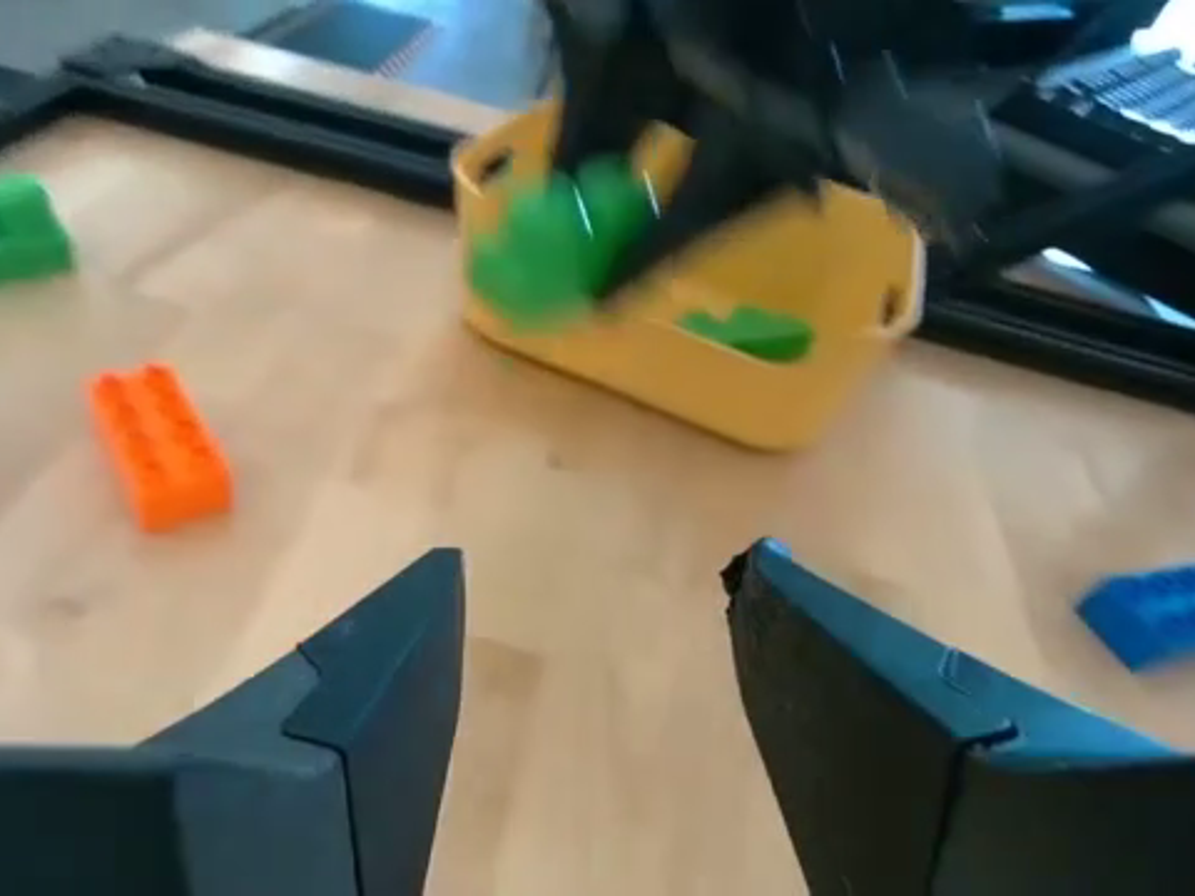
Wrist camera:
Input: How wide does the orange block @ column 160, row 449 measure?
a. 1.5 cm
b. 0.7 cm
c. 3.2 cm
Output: c. 3.2 cm
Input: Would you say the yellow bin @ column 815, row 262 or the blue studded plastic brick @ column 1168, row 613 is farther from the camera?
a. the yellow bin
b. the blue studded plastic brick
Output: a. the yellow bin
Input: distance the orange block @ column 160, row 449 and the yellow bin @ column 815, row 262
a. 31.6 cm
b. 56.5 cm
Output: a. 31.6 cm
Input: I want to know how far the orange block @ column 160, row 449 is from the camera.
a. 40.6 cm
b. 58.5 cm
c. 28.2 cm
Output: c. 28.2 cm
